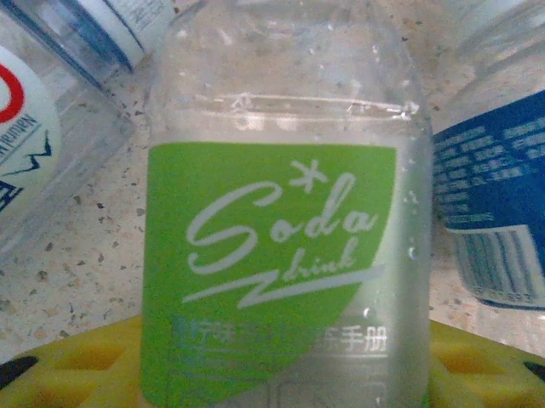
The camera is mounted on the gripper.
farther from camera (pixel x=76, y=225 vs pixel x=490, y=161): Pixel x=76, y=225.
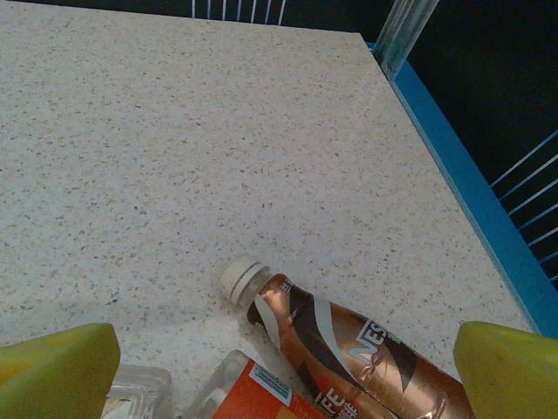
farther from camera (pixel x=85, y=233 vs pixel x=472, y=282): Pixel x=472, y=282.
